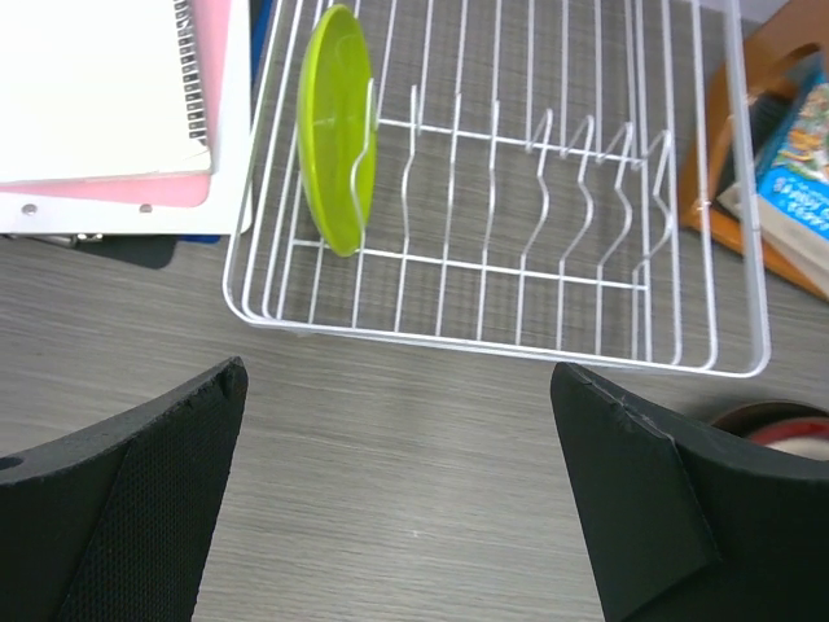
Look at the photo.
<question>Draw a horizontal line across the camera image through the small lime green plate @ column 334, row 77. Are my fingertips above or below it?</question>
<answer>below</answer>
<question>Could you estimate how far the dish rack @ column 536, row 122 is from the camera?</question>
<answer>about 43.8 cm</answer>
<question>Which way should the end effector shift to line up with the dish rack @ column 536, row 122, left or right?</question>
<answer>right</answer>
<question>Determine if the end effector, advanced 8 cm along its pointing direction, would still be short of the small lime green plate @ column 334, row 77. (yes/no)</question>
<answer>yes</answer>
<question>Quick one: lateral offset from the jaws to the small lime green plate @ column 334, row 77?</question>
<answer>left: 4.1 cm</answer>
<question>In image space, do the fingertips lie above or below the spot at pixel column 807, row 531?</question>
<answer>above</answer>
